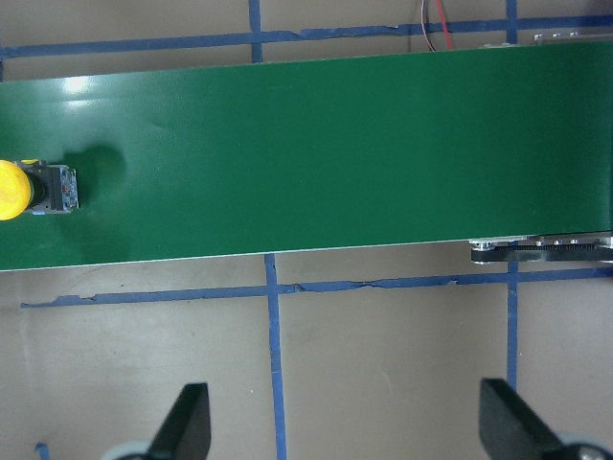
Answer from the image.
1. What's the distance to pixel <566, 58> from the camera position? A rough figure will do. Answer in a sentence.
Seen from the camera, pixel <566, 58> lies at a depth of 34cm.
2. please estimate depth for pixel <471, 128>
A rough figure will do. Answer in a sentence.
The depth of pixel <471, 128> is 35cm.
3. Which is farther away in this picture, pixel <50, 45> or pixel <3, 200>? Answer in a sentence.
Of pixel <50, 45> and pixel <3, 200>, the more remote from the camera is pixel <50, 45>.
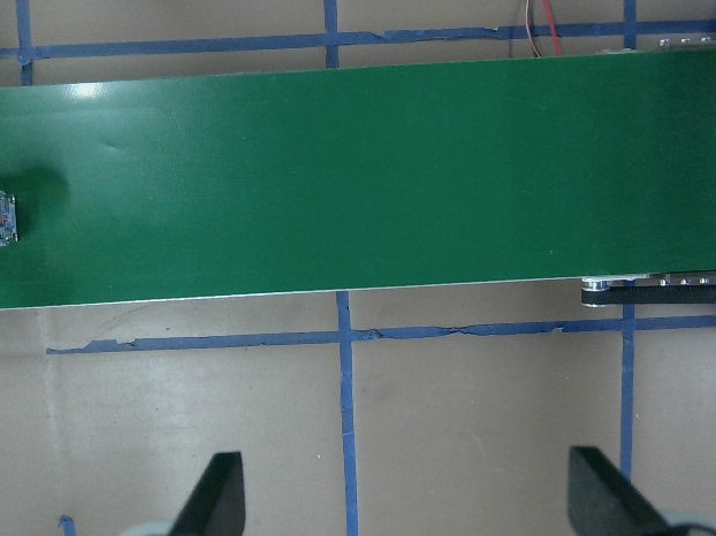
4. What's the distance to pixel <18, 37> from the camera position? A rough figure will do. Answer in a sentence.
Seen from the camera, pixel <18, 37> lies at a depth of 42cm.
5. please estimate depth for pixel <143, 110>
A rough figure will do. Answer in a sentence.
The depth of pixel <143, 110> is 36cm.
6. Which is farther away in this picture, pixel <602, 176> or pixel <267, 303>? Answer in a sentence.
Of pixel <602, 176> and pixel <267, 303>, the more remote from the camera is pixel <267, 303>.
